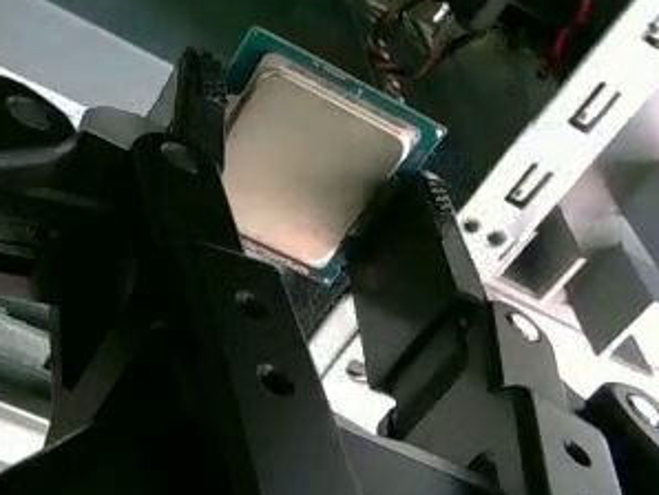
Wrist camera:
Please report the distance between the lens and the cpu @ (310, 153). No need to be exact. About 15 centimetres
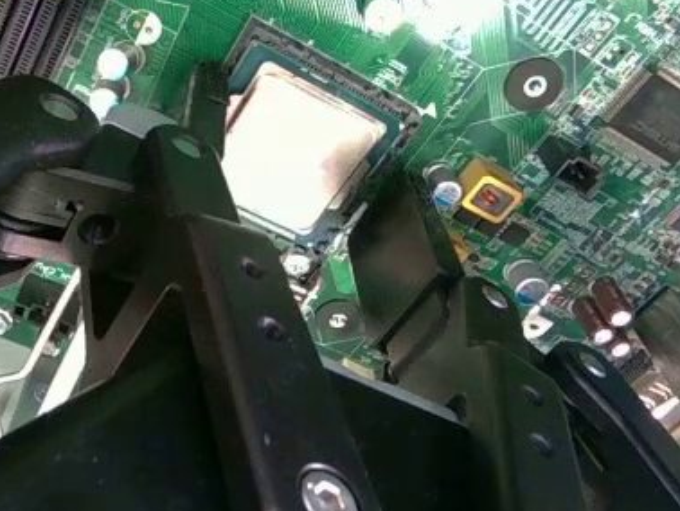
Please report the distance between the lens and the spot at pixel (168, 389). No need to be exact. About 7 centimetres
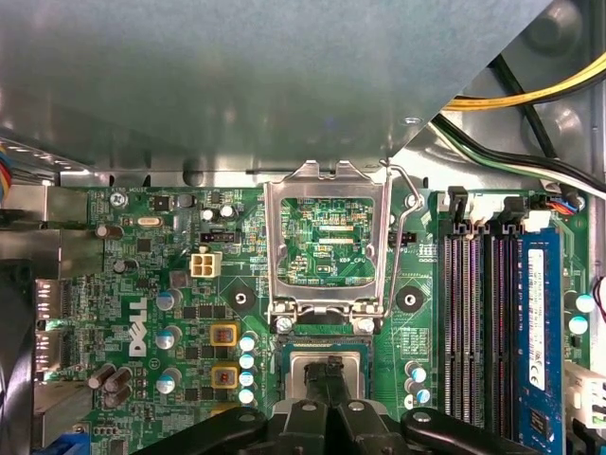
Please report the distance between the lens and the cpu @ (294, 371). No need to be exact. About 16 centimetres
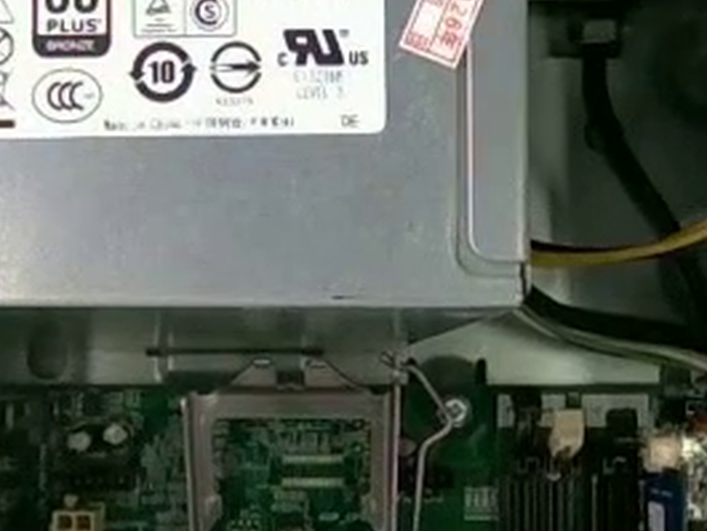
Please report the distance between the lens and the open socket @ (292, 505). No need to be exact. About 25 centimetres
